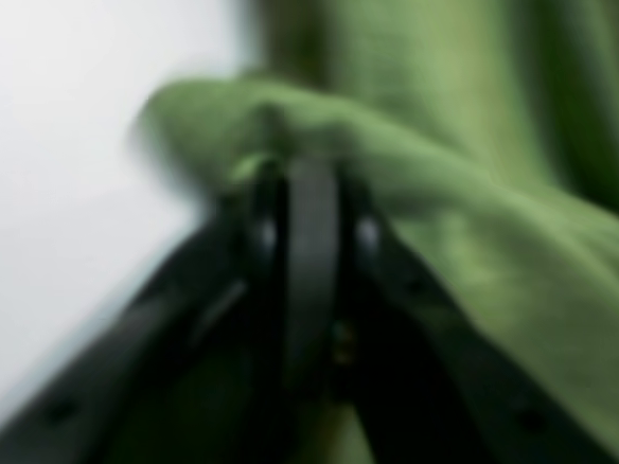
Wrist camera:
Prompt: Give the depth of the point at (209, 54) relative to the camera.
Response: approximately 11.7 centimeters

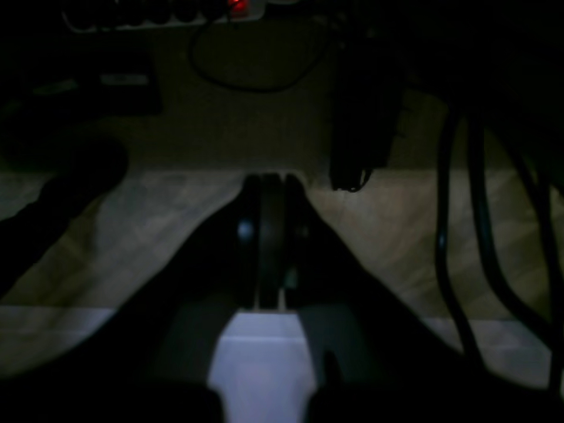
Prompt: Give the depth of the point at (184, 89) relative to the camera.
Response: approximately 58.3 centimeters

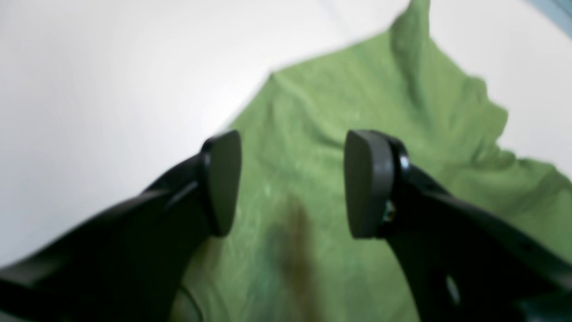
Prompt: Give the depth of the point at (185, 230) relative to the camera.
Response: approximately 7.9 centimeters

